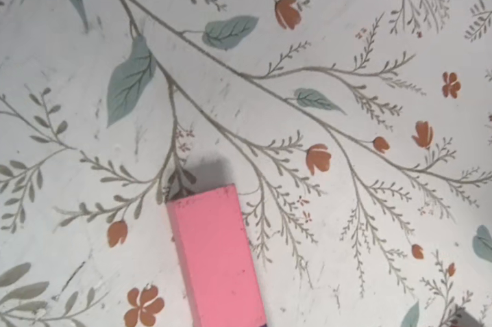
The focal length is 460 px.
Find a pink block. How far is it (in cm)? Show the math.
Position in the image: (210, 238)
Endpoints: (183, 276), (252, 260)
Size in pixels = sqrt((252 - 183)^2 + (276 - 260)^2) = 71 px
True size: about 3.0 cm
Depth = focal length * true size / size in pixels = 460 * 3.0 / 71 = 19.4 cm
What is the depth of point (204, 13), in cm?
22.2
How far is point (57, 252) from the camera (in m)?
0.181
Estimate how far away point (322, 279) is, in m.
0.233
